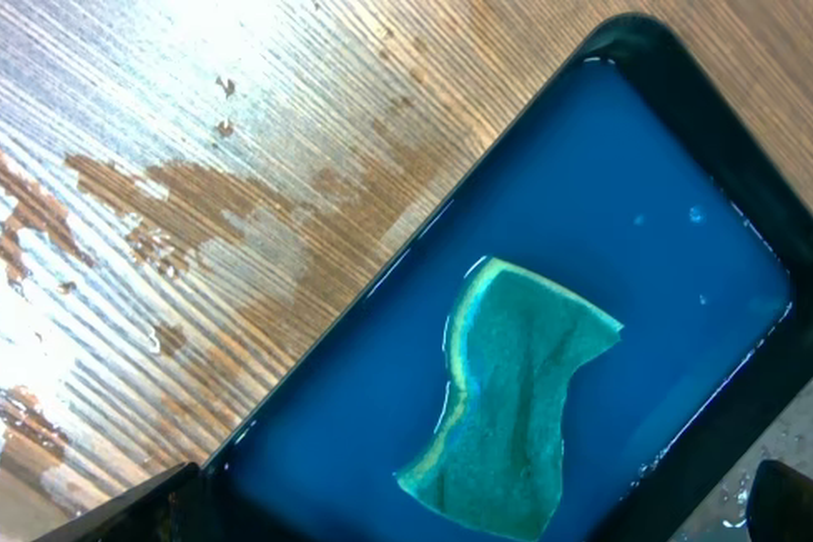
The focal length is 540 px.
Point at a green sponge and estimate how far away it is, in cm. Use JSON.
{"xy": [526, 331], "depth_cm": 22.8}
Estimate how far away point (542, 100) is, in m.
0.237
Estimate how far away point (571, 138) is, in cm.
24.3
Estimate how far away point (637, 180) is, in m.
0.254
